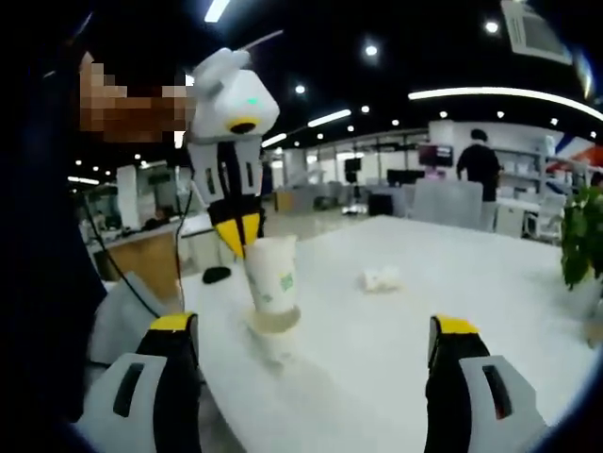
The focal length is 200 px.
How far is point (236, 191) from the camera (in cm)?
19.9
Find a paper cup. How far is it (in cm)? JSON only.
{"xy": [270, 255], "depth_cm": 20.0}
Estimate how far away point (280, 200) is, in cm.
578.3
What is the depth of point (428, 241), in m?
0.746
